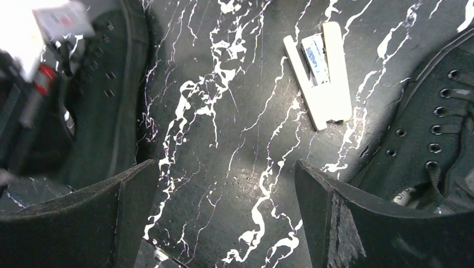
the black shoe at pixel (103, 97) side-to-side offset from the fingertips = 14.6 centimeters to the left
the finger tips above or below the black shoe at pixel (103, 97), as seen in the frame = below
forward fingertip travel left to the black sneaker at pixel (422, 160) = 2.8 centimeters
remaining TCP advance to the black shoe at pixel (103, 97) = 13.3 centimeters
